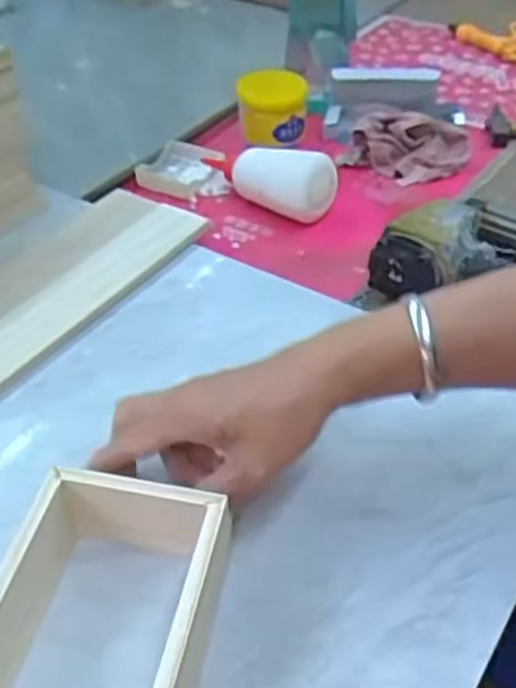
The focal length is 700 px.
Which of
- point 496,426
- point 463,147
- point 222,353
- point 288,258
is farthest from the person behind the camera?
point 463,147

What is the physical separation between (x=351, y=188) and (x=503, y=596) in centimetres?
46.4

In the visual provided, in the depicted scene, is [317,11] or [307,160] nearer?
[307,160]

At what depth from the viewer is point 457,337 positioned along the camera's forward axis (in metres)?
0.377

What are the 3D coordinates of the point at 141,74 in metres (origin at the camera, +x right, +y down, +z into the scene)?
(-0.168, -0.385, 1.022)

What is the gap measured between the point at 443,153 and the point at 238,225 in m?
0.234

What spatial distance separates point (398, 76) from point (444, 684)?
2.218 feet

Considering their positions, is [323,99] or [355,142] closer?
[355,142]

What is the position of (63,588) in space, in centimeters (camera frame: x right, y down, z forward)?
(-11.2, 14.0, 39.2)

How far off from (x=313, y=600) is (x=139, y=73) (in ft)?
2.799

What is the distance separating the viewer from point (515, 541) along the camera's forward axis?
0.412m

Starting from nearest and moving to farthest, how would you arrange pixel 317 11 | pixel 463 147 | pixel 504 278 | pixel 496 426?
pixel 504 278, pixel 496 426, pixel 463 147, pixel 317 11

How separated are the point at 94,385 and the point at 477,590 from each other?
0.954ft

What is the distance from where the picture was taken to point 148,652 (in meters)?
0.363

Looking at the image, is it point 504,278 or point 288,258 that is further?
point 288,258

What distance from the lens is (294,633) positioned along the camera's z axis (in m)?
0.370

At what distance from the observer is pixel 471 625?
371mm

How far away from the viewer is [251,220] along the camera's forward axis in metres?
0.703

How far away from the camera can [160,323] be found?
56.5 centimetres

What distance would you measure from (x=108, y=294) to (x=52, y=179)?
1.159 ft

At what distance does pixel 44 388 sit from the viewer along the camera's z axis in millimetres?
503

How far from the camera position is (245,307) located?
572 millimetres

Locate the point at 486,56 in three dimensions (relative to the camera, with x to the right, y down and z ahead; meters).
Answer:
(0.311, -0.391, 0.986)
